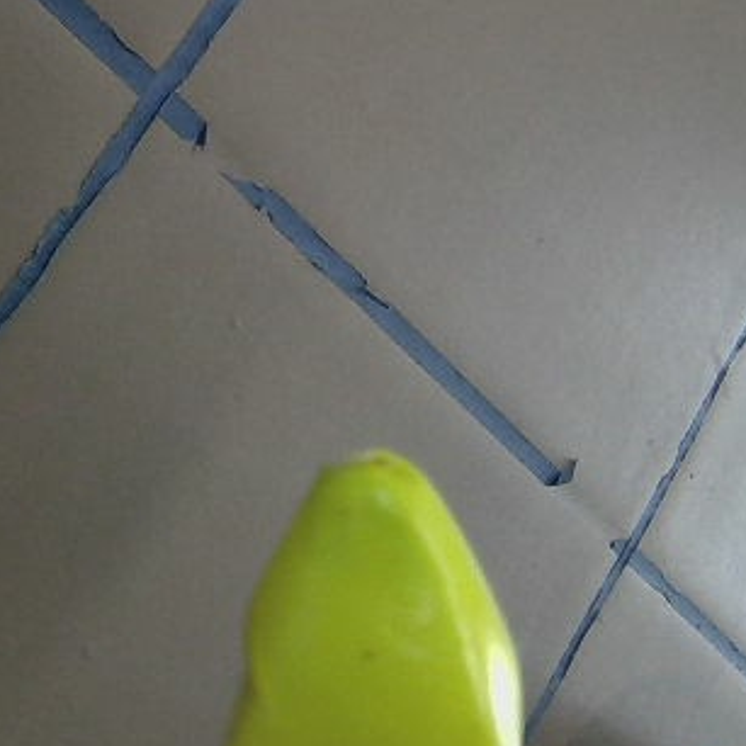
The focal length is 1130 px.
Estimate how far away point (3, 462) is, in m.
0.360
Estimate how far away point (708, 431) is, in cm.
62.6
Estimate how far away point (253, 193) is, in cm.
39.8
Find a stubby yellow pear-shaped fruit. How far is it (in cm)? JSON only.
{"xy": [380, 703], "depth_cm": 15.5}
